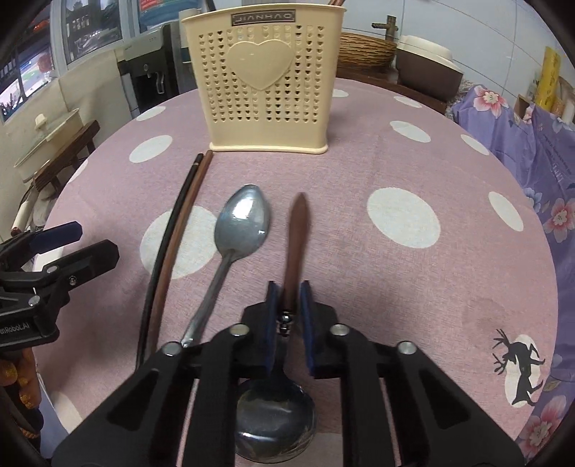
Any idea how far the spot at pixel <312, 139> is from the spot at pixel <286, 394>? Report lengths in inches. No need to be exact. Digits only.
8
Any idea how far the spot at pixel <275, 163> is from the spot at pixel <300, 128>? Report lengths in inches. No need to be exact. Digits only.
2
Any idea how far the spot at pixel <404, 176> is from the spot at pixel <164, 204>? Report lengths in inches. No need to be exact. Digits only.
9
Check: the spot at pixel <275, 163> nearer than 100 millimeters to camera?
no
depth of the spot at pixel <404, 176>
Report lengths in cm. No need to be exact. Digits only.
20
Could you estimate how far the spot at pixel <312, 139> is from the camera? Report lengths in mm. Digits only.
212
